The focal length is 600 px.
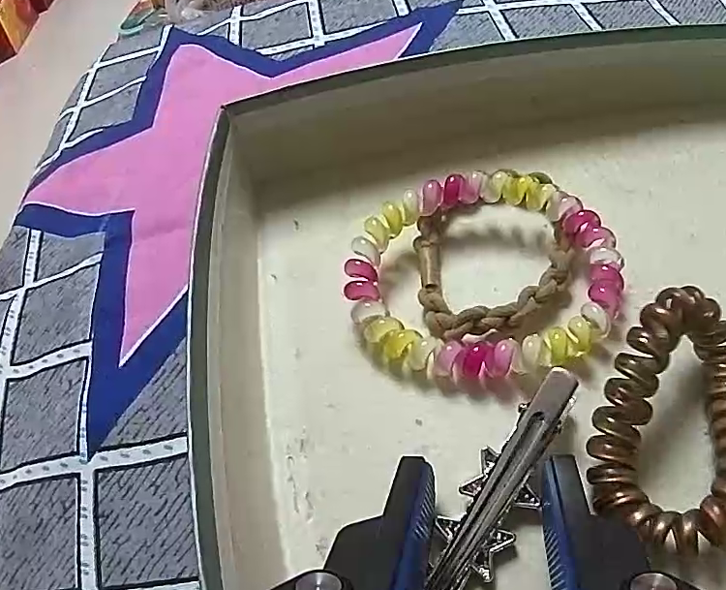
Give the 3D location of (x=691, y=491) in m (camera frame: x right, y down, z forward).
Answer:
(0.072, 0.045, 0.114)

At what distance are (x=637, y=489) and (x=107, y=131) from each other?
0.842ft

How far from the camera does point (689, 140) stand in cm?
18.1

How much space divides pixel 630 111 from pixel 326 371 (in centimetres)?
13.7

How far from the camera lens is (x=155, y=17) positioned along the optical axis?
0.629m

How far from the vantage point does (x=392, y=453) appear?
0.138 metres

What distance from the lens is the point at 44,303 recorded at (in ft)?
0.648

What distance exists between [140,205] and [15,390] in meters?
0.083

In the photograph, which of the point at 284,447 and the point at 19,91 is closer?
the point at 284,447

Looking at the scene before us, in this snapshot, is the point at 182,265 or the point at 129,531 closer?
the point at 129,531

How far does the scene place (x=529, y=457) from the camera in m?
0.122

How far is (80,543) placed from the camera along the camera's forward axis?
0.461 ft

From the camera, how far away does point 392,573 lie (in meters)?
0.082

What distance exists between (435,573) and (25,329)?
0.540 ft

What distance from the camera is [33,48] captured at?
6.184 ft

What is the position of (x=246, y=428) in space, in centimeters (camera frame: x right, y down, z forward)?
(-2.9, 3.1, 14.0)

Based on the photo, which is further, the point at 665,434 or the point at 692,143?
the point at 692,143

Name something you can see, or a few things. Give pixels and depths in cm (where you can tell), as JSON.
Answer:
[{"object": "silver hair clip", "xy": [510, 482], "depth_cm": 12.1}, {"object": "pink-and-yellow coil bracelet", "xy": [482, 273]}, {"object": "tray", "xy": [251, 123], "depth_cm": 18.4}, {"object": "copper coil tie", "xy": [676, 422]}]
